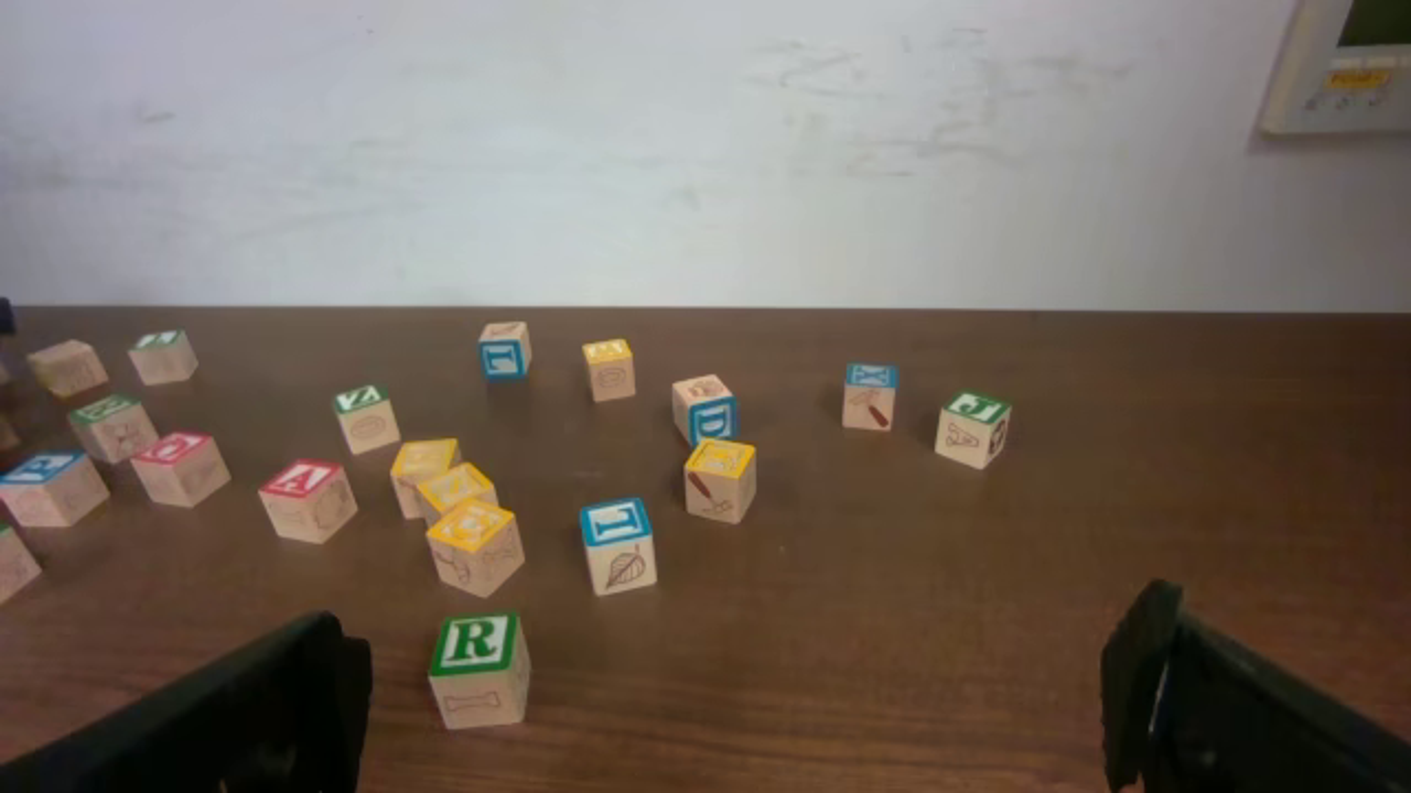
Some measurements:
Judging by the image, how wide do you think the cube at (x=614, y=520) is?
Options: 8 cm | 6 cm | 4 cm | 3 cm
3 cm
Please determine how far apart the block at (x=477, y=675) and the cube at (x=614, y=520) are.
Options: 9 cm | 6 cm
9 cm
How far is the cube at (x=614, y=520) from me, looking through this camera?
Options: 17 cm | 5 cm | 9 cm | 34 cm
34 cm
